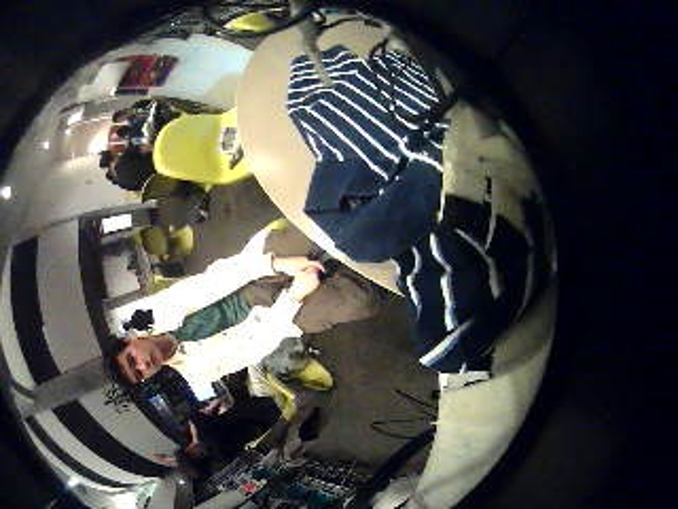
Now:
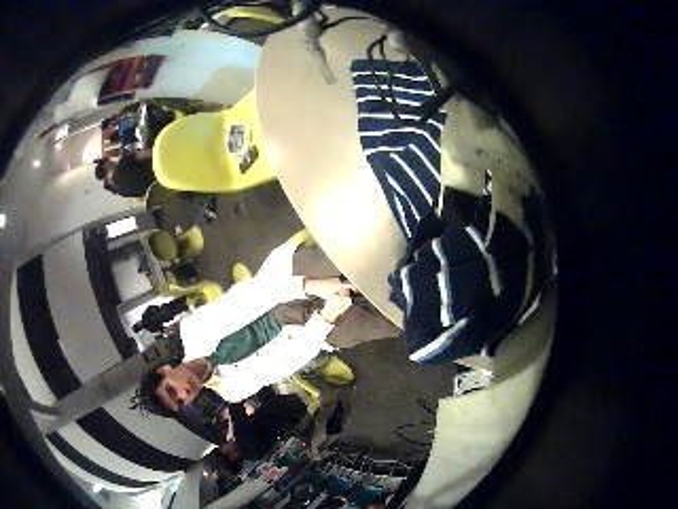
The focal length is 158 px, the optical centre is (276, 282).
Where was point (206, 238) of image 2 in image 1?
[196, 237]
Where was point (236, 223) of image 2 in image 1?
[225, 223]
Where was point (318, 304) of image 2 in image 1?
[287, 284]
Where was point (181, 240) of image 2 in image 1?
[172, 239]
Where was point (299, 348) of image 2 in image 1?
[267, 331]
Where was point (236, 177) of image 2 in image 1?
[225, 171]
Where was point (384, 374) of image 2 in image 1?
[365, 379]
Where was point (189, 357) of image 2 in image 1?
[156, 332]
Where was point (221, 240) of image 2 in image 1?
[209, 240]
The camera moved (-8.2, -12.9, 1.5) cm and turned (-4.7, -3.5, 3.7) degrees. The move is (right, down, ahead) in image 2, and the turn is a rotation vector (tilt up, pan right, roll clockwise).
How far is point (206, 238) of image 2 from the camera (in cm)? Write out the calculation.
In image 1: (196, 237)
Lens distortion: small
With the camera's turn undone = (196, 237) rotated by (4.7, 3.5, -3.7) degrees = (203, 229)
Disparity in y = 229 - 238 = -9 px, too small to triangulate
Estimated depth ≈ 223.0 cm
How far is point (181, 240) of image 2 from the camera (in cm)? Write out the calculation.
In image 1: (172, 239)
Lens distortion: too large to triangulate
Estimated depth ≈ 228.8 cm
